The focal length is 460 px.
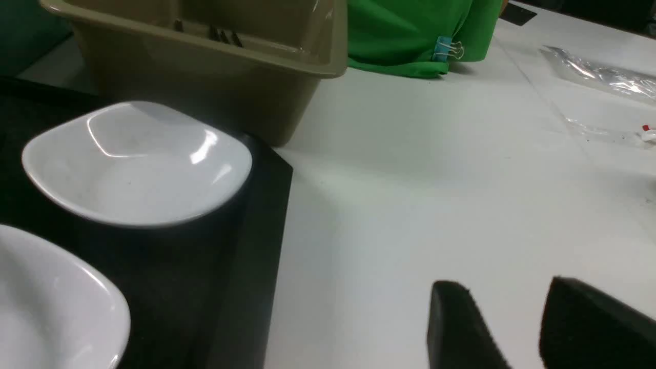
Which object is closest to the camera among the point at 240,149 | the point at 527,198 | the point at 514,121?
the point at 240,149

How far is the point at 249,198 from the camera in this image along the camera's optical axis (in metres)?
0.299

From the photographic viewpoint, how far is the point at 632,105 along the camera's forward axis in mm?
731

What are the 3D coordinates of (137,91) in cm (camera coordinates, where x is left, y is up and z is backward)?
(16.2, 8.2, -37.8)

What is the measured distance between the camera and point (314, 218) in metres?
0.344

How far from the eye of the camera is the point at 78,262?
236 mm

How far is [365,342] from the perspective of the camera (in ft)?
0.881

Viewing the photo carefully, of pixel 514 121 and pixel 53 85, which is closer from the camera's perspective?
pixel 53 85

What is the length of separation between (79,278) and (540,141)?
0.492m

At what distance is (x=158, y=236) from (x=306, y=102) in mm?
164

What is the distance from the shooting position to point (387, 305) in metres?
0.294

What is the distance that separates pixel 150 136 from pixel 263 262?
6.10 inches

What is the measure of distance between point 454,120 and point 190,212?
0.355 meters

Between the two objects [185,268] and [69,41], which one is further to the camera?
[69,41]

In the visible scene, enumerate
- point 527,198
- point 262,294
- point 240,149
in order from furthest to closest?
point 527,198 → point 240,149 → point 262,294

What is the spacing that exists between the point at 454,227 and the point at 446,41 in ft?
1.085

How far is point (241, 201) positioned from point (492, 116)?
37.9 centimetres

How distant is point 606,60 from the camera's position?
0.914 m

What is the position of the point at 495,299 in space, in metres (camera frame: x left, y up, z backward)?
(-0.109, -0.074, -0.322)

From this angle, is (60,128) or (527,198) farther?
(527,198)

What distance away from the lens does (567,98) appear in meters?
0.687

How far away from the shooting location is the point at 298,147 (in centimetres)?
41.7

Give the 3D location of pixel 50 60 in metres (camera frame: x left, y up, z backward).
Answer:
(0.261, 0.121, -0.425)
